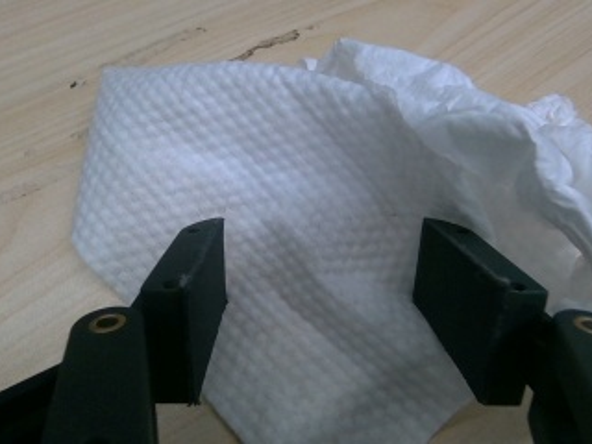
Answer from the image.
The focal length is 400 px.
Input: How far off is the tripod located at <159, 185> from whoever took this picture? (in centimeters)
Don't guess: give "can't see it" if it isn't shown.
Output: can't see it
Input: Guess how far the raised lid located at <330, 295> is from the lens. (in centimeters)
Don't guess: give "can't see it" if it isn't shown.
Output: can't see it
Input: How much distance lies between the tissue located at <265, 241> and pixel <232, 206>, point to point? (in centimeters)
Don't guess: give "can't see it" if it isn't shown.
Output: 1.3 cm.
